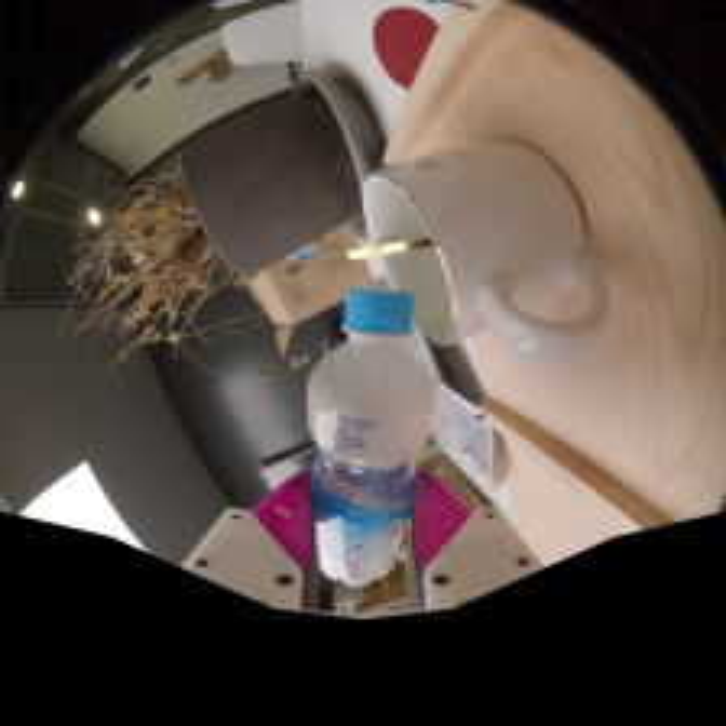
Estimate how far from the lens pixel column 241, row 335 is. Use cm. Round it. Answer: 235cm
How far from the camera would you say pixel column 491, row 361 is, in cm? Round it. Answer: 25cm
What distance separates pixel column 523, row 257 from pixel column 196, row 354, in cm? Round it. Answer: 278cm
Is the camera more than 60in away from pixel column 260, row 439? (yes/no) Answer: Yes
